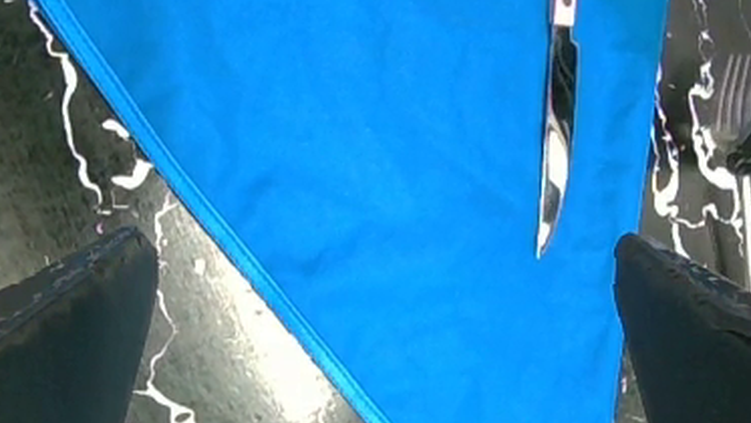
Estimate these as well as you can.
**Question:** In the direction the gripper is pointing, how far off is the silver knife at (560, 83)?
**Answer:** Approx. 8.3 inches

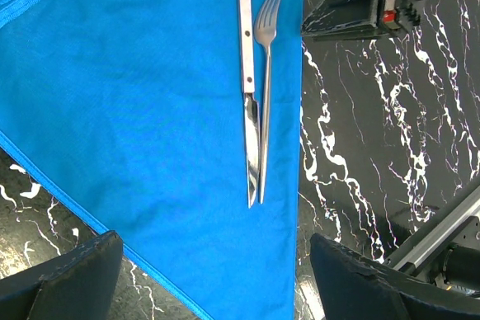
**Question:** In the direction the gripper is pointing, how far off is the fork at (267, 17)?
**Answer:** Approx. 10.7 inches

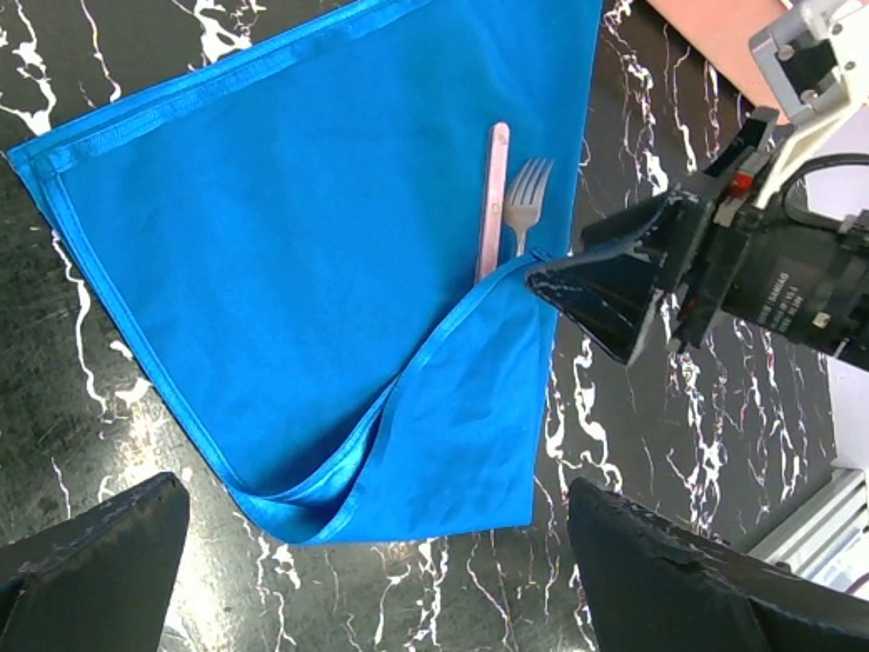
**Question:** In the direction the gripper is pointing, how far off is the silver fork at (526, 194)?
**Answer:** Approx. 11.9 inches

